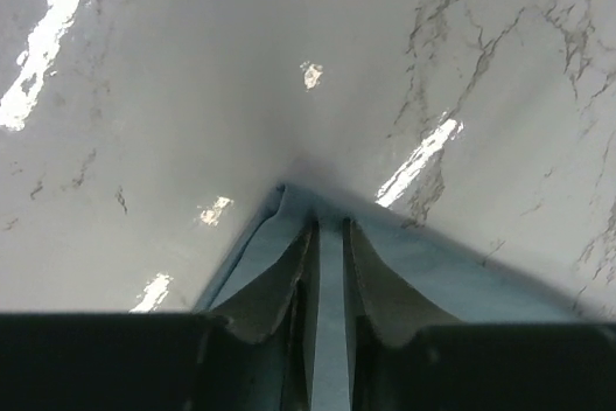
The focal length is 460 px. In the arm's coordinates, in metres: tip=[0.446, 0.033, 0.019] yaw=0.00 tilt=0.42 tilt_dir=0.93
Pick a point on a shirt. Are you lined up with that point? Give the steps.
Shirt: pixel (468, 274)
Where the gripper would land: (324, 223)
Gap right in the image ~ 0.061 m
Gap up in the image ~ -0.039 m
Image right, in the arm's axes = (cos(yaw), sin(yaw)) = (cos(0.00), sin(0.00)) = (1.000, 0.000)
Image up, in the arm's axes = (-sin(yaw), cos(yaw)) = (0.000, 1.000)
Move = gap right * image right + gap up * image up = 0.061 * (1.000, 0.000) + (-0.039) * (0.000, 1.000) = (0.061, -0.039) m
New position = tip + move = (0.446, 0.033) + (0.061, -0.039) = (0.507, -0.006) m
Distance to move = sqrt(0.061**2 + (-0.039)**2) = 0.072 m
Lined up (within 0.02 m)? 0.072 >= 0.02, so no
